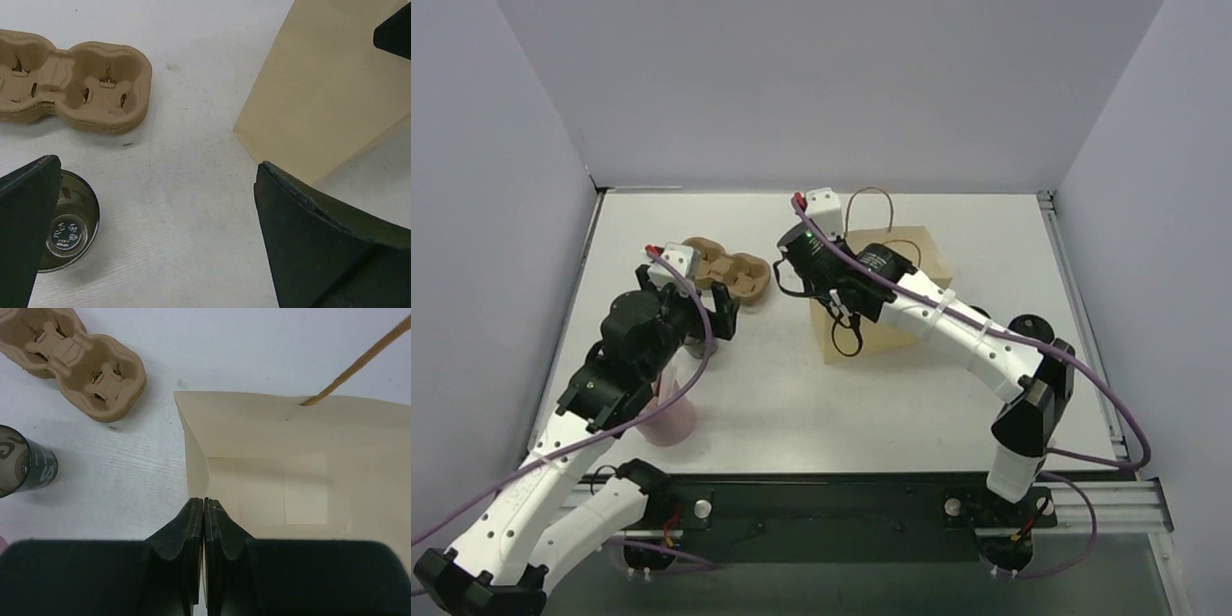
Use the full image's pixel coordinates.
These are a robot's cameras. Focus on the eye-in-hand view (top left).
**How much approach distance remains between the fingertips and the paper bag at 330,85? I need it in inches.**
Approx. 4.7 in

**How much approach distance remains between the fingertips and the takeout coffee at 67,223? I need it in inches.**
Approx. 3.2 in

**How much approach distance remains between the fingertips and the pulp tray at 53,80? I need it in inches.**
Approx. 8.1 in

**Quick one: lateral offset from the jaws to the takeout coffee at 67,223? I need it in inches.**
Left: 4.2 in

